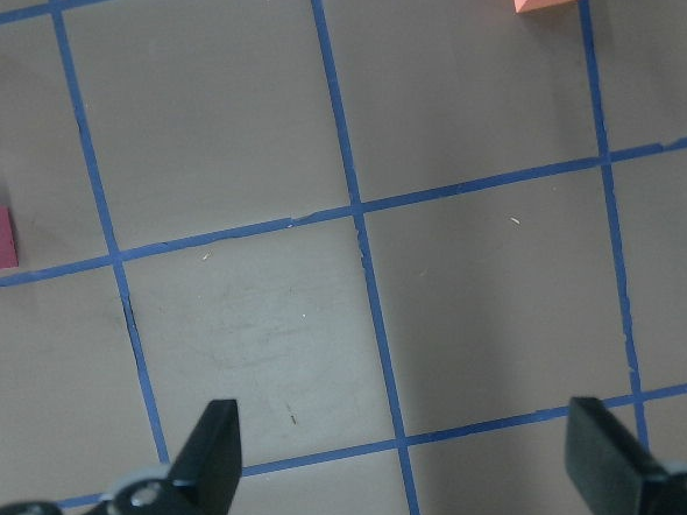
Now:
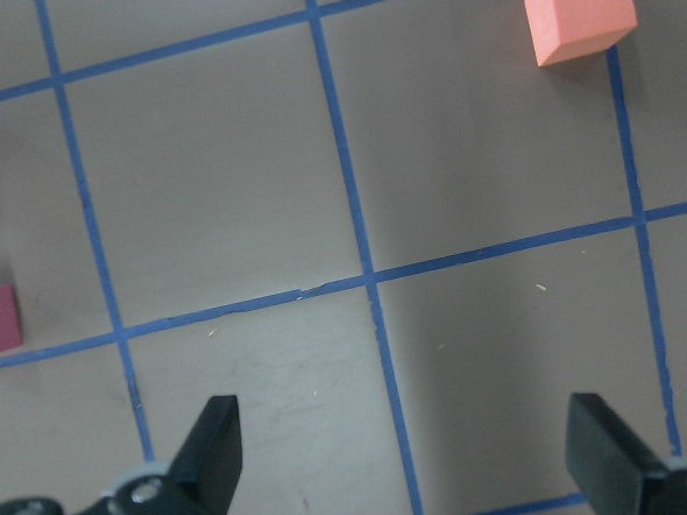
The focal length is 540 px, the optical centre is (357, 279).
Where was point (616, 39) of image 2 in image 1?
out of view
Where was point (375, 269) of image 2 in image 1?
[362, 200]
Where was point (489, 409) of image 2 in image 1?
[464, 332]
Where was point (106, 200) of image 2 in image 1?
[103, 127]
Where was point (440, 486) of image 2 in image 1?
[418, 403]
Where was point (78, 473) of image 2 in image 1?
[73, 391]
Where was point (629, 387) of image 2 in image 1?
[591, 313]
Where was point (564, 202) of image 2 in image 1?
[538, 141]
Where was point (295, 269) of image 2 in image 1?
[286, 198]
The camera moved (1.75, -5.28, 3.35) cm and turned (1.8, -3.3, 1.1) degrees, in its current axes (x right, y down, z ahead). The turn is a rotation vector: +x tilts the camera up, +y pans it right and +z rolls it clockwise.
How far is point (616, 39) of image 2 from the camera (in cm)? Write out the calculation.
In image 1: out of view, so can't triangulate
Depth by eye ≈ 44.0 cm
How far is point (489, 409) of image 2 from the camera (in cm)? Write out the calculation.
In image 1: (464, 332)
Lens distortion: small
With the camera's turn undone = (464, 332) rotated by (-1.8, 3.3, -1.1) degrees = (498, 348)
Shift in y = 348 - 409 = -61 px
Pixels from centre = 348 - 279 = 69 px
Depth = (focal length · move down - pixels from centre · move ahead) / shift = (540 · (-5.28) - 69 · 3.35) / (-61) = (-2851.2 - 231.15) / (-61) = -3082.35 / (-61) = 50.5 cm
